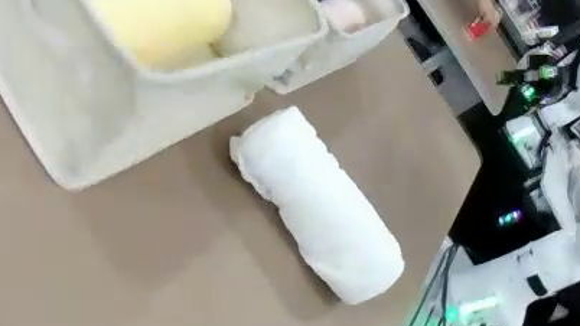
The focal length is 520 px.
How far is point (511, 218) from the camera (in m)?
2.781
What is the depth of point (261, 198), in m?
0.527
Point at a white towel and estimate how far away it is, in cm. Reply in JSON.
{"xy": [342, 237], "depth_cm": 50.0}
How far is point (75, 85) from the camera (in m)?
0.321
